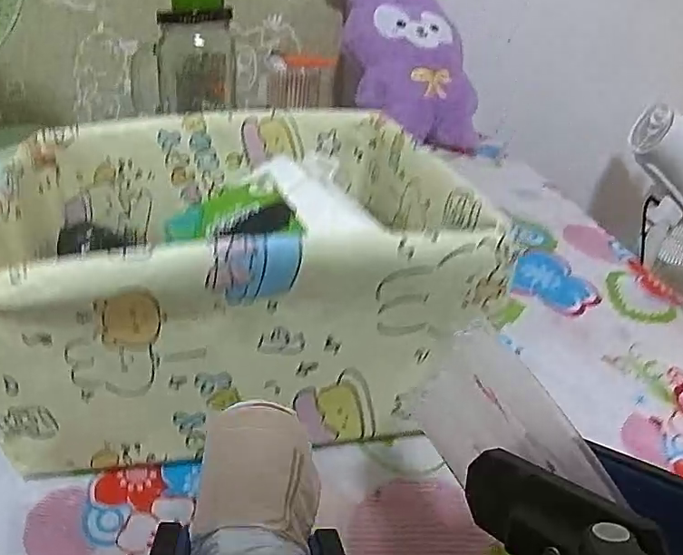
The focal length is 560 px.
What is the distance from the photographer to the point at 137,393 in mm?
180

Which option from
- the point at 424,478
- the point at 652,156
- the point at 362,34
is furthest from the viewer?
the point at 652,156

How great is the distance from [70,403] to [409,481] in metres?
0.14

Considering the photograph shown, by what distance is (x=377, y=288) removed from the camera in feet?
0.60

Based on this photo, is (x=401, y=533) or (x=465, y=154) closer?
(x=401, y=533)

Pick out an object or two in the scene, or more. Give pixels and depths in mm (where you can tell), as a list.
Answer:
- glass jar [195, 59]
- cartoon-print fabric storage box [235, 344]: 182 mm

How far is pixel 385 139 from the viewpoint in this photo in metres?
0.30

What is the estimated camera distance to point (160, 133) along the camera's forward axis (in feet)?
0.92

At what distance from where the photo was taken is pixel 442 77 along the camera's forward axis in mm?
573

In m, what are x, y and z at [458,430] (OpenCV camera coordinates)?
(0.032, 0.040, 0.145)

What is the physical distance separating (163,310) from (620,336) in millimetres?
287

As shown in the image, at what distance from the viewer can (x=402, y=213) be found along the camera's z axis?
274 mm

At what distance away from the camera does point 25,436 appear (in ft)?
0.57

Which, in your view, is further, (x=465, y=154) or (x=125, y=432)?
(x=465, y=154)

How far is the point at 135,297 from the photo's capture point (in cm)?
15.8

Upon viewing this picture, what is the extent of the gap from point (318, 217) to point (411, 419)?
96mm

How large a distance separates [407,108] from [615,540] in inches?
21.08

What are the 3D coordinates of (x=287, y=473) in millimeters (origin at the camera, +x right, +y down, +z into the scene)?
(-11, 43, 117)
